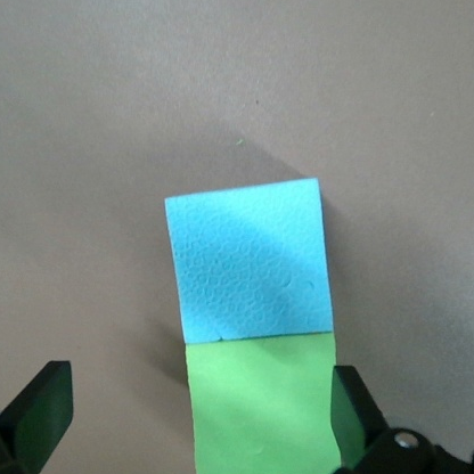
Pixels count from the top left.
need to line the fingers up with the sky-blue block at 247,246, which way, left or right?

right

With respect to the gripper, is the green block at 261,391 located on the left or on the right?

right

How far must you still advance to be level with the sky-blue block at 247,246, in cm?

1.1

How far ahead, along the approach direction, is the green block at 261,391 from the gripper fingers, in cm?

1.2

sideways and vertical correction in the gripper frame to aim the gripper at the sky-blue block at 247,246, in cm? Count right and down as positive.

[1.7, -5.1]

